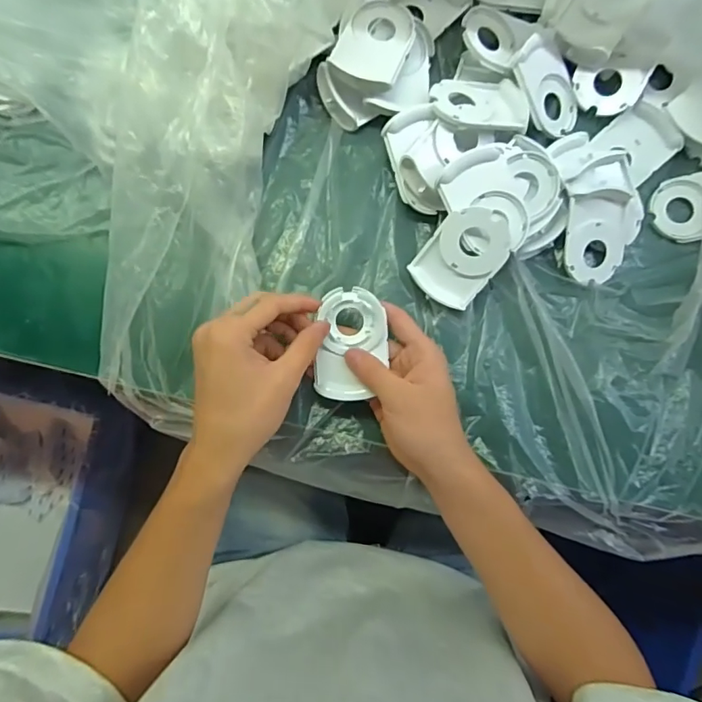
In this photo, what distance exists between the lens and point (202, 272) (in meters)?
0.392

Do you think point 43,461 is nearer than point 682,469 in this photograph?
No

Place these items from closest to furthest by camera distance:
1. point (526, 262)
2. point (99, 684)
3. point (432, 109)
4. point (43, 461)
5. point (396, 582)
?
point (99, 684) < point (432, 109) < point (526, 262) < point (396, 582) < point (43, 461)

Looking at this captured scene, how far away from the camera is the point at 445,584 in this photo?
0.503 metres

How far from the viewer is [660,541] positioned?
0.421m

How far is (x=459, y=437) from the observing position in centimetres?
35.7

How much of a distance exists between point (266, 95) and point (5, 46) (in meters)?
0.191

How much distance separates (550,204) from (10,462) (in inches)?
51.88

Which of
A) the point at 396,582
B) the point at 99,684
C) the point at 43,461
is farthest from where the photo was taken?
the point at 43,461

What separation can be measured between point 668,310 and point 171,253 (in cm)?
41.3

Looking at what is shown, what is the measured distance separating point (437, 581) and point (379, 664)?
0.163 m

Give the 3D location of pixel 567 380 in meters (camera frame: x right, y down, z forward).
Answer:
(0.177, 0.024, 0.405)

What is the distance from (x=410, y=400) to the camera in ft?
1.149

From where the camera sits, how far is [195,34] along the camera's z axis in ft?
1.122

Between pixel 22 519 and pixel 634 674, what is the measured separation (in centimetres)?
124.3

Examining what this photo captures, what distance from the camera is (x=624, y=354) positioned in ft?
1.349

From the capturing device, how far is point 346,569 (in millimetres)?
505

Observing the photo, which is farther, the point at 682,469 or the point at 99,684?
the point at 682,469

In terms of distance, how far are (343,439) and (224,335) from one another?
14.3 centimetres

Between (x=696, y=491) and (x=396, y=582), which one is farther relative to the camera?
(x=396, y=582)

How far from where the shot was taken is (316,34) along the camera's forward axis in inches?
15.61

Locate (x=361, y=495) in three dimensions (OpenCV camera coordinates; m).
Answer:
(0.009, 0.127, 0.437)
